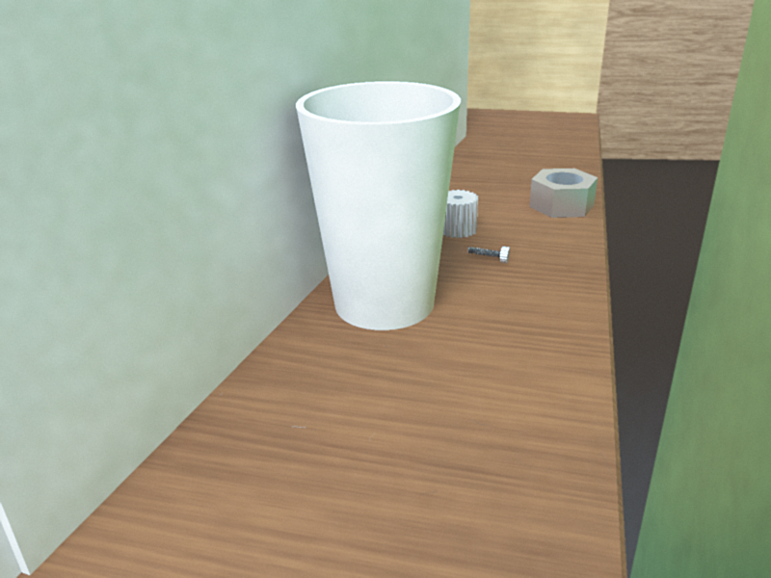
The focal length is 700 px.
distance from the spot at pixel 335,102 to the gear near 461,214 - 12.3cm
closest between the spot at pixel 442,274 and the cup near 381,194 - The cup near 381,194
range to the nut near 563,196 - 46.0cm
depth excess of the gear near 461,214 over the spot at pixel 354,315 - 8.4cm
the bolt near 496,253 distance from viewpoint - 41.2cm
